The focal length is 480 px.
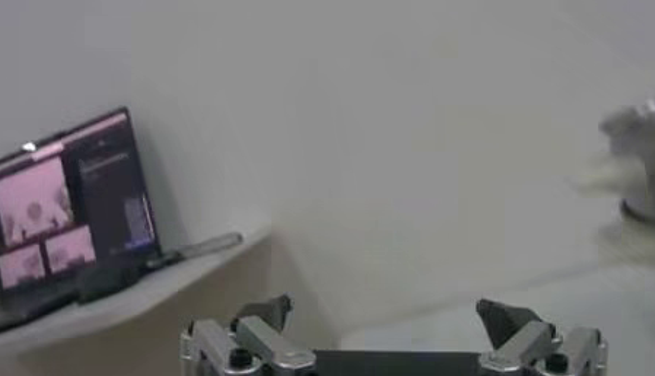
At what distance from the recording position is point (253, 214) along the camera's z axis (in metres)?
0.796

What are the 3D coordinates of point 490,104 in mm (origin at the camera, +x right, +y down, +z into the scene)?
(230, -118, 657)

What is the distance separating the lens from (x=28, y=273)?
0.889 meters

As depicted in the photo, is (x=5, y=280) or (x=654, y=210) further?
(x=5, y=280)

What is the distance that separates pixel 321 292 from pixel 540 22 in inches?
20.19

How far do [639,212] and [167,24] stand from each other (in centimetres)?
72.9

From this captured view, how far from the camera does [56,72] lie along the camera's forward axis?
0.878 metres

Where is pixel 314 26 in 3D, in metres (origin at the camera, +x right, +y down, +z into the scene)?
(-0.018, -0.241, 0.722)

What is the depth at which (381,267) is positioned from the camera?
74.0 cm

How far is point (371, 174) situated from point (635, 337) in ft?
1.317

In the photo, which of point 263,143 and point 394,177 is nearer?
point 394,177

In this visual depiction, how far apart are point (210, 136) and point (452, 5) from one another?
1.400 ft

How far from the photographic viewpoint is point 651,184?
12.69 inches

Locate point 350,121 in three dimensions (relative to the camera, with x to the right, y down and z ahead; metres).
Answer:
(0.037, -0.100, 0.723)

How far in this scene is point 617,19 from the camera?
592mm

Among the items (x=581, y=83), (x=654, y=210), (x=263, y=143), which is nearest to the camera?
(x=654, y=210)

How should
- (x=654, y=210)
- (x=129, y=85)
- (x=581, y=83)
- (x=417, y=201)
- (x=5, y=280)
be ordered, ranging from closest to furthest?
1. (x=654, y=210)
2. (x=581, y=83)
3. (x=417, y=201)
4. (x=129, y=85)
5. (x=5, y=280)

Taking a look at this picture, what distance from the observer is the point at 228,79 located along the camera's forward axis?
0.777 m

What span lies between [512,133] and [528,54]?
4.26 inches

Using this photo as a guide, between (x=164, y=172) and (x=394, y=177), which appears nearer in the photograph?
(x=394, y=177)

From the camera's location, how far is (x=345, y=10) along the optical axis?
704mm

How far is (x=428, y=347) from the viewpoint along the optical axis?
0.604 metres

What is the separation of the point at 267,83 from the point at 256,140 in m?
0.091
